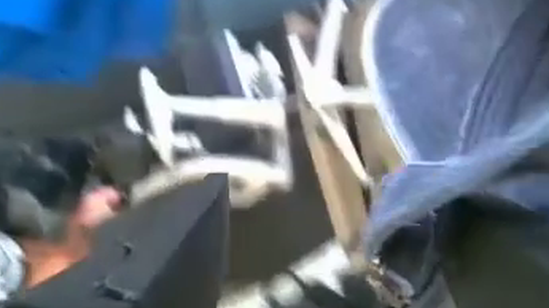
closer: the spot at pixel [303, 289] or the spot at pixel [172, 242]: The spot at pixel [172, 242]
distance the spot at pixel [182, 223] to the spot at pixel [159, 304]: 1.7 centimeters
sensor-to-spot at pixel [132, 262] distance: 6.8 centimeters
Euclidean distance the spot at pixel [132, 262] to the spot at pixel [172, 242]: 0.7 centimeters
camera range to the spot at pixel [182, 223]: 8.1 centimeters
more distant: the spot at pixel [439, 181] or the spot at pixel [159, 304]: The spot at pixel [439, 181]
